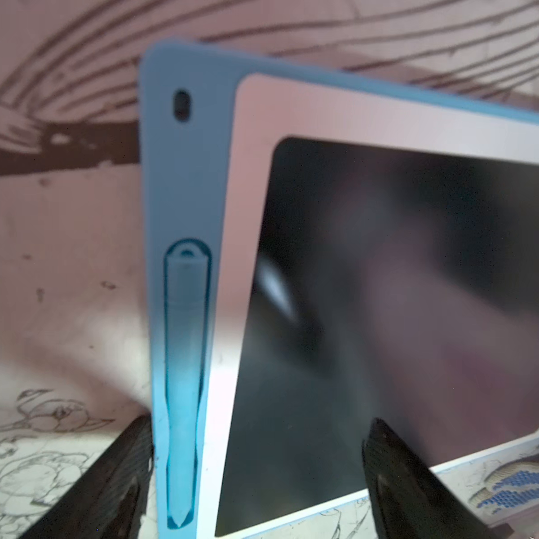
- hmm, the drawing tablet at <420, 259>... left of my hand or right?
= right
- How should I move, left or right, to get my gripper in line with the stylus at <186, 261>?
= left
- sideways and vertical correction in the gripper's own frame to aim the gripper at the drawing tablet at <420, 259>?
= right by 1.7 inches; up by 2.0 inches
